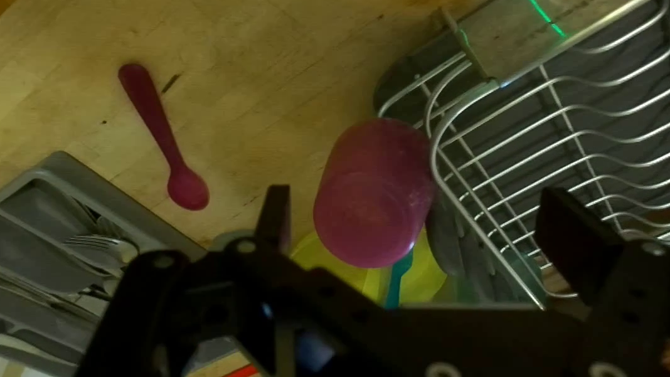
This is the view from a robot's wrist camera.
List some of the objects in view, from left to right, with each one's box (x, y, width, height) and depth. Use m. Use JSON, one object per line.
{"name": "metal fork", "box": [63, 234, 76, 33], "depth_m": 0.417}
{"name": "dark pink spoon", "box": [118, 63, 91, 147], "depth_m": 0.414}
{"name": "yellow plastic bowl", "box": [291, 230, 155, 74], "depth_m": 0.526}
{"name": "pink plastic cup", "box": [313, 119, 122, 149], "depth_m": 0.244}
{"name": "teal plastic utensil", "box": [385, 250, 28, 59], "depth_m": 0.505}

